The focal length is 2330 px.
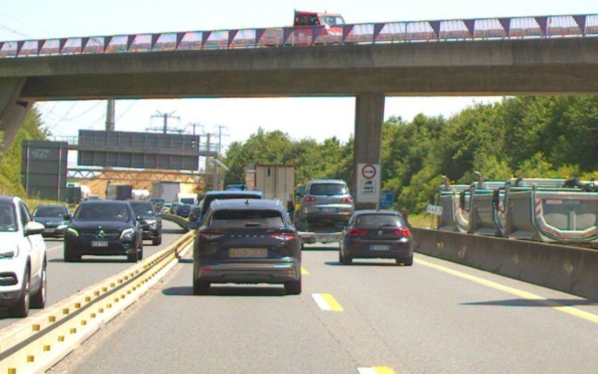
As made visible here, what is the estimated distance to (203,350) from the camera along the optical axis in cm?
2398

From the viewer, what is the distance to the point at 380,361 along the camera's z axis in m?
22.7

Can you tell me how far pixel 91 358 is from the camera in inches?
881

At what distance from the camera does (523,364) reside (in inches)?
881

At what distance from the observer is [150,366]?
851 inches

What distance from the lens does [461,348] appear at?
81.8ft

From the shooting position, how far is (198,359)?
74.4ft
